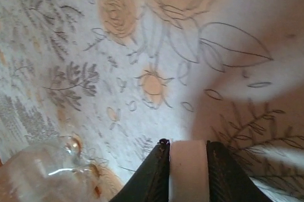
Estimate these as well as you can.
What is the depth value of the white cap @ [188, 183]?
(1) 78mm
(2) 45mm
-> 1
